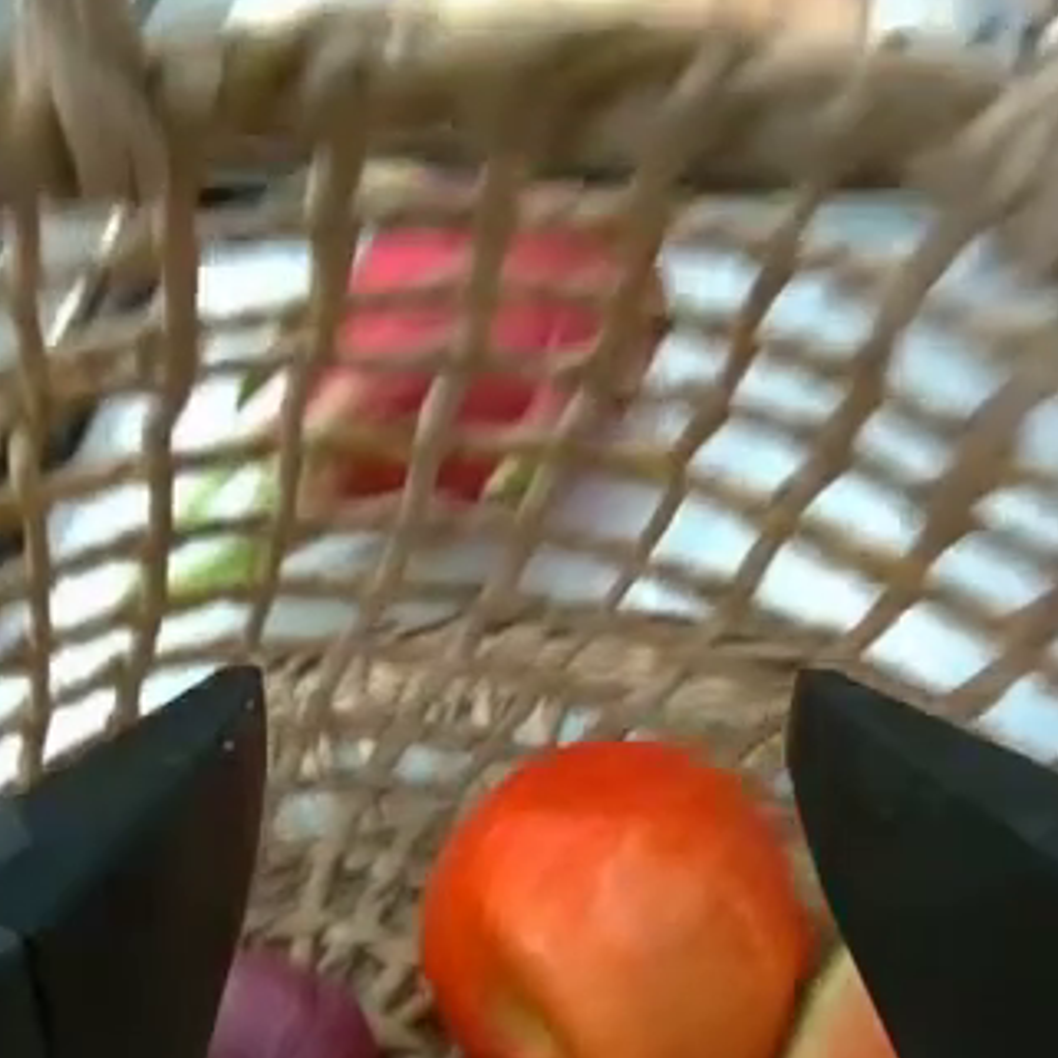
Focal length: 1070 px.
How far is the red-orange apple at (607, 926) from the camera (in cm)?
20.4
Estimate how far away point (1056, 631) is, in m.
0.19
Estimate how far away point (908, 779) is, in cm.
8.4
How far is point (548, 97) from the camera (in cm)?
12.8
